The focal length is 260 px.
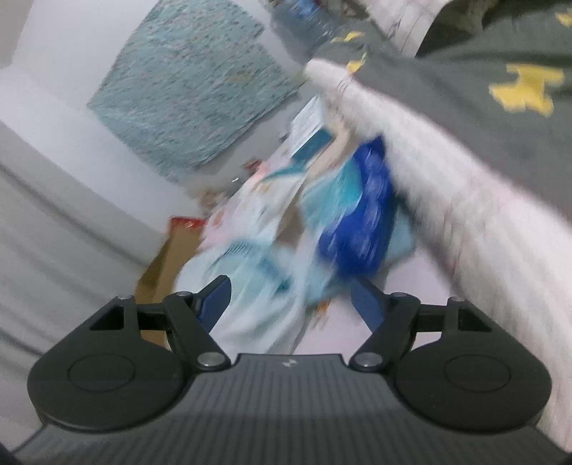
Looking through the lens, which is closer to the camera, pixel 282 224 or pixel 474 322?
pixel 474 322

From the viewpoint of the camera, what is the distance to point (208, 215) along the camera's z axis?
2.06 meters

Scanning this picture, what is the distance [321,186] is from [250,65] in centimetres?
165.8

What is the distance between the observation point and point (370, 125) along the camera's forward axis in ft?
0.84

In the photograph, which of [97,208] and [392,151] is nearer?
[392,151]

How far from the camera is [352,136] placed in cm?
31.3

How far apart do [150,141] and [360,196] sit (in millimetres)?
2051

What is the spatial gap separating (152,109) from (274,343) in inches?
78.13

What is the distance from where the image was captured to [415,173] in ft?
0.63

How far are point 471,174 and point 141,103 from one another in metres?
2.14

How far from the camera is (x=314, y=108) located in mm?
377

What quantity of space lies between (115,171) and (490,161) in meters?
2.22

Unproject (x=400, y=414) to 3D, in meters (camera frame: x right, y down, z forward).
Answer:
(0.022, 0.037, 0.039)

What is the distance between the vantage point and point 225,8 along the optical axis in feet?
4.20

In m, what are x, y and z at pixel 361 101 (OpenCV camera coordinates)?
(0.081, -0.137, 0.271)

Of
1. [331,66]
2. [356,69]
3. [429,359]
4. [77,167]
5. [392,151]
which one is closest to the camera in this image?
[429,359]

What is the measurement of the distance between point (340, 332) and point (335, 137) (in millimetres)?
235

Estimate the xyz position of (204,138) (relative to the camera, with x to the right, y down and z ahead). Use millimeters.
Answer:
(-625, -629, 1846)

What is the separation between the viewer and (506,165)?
13.0 centimetres

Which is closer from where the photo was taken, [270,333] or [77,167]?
[270,333]

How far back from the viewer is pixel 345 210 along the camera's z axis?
21.4cm

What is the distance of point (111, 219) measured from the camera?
5.063ft

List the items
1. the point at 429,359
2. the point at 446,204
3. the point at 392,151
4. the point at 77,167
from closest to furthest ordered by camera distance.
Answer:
the point at 429,359 < the point at 446,204 < the point at 392,151 < the point at 77,167
